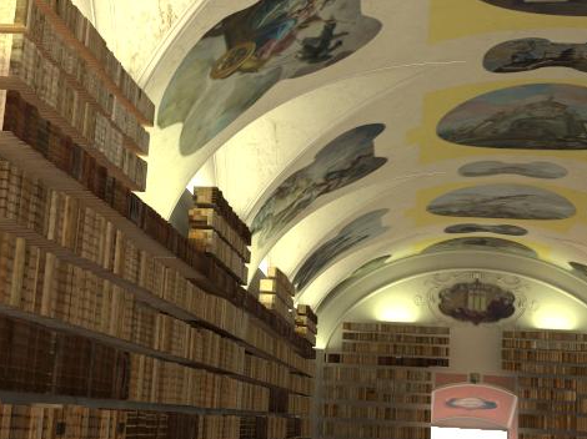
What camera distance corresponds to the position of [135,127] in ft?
34.7

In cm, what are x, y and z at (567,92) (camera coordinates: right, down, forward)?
(472, -219, 1907)

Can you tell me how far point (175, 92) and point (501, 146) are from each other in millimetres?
11874

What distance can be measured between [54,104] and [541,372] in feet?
94.5

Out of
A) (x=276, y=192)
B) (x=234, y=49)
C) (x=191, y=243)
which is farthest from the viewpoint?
(x=276, y=192)

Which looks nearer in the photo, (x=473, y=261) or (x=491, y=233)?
(x=491, y=233)

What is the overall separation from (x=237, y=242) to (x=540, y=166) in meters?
9.54

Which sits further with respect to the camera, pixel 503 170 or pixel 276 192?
pixel 503 170

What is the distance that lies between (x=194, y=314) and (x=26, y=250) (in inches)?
256

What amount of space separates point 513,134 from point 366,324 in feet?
48.0

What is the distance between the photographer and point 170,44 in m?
11.4

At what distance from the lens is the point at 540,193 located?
27.2 metres

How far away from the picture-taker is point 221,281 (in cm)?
1618

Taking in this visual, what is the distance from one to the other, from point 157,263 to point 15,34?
4765mm

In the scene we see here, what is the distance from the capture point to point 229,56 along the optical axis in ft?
42.6

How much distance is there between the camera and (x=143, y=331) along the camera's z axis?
446 inches

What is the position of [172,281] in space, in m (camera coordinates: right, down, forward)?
(-1.39, 0.71, 12.76)

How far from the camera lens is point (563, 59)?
1737 cm

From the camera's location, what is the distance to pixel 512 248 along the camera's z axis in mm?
35586

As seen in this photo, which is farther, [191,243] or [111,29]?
[191,243]

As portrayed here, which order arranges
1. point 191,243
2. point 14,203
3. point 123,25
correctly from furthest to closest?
1. point 191,243
2. point 123,25
3. point 14,203

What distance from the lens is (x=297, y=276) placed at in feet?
92.1

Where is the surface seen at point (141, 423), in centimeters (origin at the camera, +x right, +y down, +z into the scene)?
(-154, 207, 1129)
